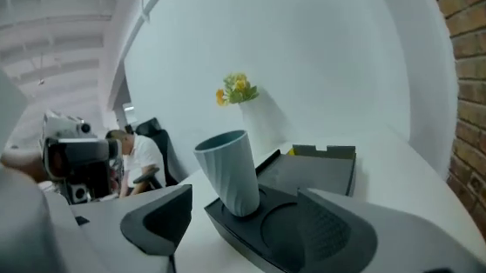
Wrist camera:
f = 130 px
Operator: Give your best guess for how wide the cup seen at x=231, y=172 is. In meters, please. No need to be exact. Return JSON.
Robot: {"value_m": 0.06}
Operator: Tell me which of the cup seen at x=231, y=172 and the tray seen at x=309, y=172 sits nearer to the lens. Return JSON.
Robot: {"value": "cup"}
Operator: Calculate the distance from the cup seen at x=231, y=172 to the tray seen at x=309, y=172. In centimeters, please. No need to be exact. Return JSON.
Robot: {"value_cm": 18}
